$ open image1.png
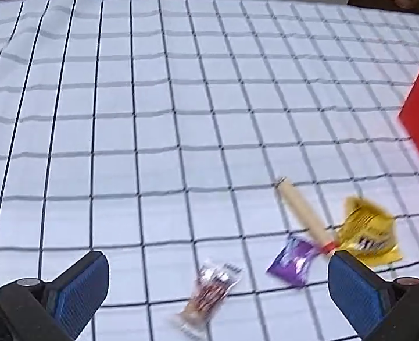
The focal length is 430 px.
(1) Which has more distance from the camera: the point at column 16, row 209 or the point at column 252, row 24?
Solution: the point at column 252, row 24
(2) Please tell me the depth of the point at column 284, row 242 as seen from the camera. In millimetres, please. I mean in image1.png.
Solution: approx. 331 mm
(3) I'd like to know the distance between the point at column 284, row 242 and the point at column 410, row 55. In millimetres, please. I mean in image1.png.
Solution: approx. 377 mm
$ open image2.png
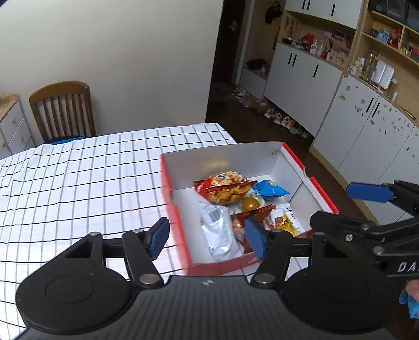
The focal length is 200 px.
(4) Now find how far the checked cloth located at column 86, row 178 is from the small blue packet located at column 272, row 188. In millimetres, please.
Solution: approx. 430 mm
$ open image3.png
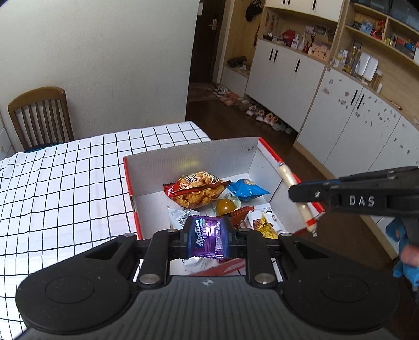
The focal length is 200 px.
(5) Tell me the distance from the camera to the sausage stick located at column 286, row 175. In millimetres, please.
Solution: approx. 200 mm
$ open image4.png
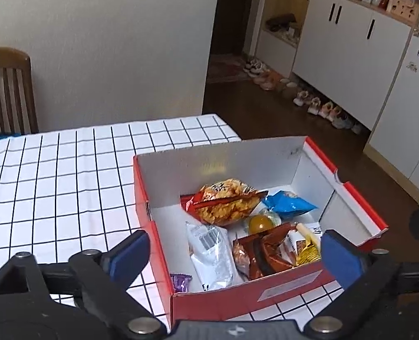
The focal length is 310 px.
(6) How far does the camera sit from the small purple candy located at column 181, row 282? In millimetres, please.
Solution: approx. 378 mm
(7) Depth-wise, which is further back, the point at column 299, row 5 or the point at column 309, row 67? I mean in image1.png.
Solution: the point at column 299, row 5
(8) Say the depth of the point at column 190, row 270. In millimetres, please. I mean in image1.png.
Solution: approx. 307 mm
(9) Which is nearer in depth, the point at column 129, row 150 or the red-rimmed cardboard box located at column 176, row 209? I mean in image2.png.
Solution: the red-rimmed cardboard box located at column 176, row 209
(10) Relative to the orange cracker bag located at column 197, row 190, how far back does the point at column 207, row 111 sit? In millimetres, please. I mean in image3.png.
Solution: approx. 1955 mm
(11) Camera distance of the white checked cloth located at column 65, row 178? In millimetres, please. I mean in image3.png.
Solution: approx. 377 mm
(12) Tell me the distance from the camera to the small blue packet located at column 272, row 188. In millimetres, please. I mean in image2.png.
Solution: approx. 398 mm
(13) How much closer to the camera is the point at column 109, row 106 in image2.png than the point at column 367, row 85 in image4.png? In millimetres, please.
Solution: 797 mm
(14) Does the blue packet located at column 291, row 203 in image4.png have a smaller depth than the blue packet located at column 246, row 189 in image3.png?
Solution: no
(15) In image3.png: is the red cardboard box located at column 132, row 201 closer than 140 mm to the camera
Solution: no
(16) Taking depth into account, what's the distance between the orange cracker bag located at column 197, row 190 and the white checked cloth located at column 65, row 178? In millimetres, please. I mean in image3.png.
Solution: approx. 325 mm
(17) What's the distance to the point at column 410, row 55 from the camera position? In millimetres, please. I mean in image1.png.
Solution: approx. 547 mm
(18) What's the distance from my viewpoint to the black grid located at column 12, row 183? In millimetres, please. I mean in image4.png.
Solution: approx. 468 mm
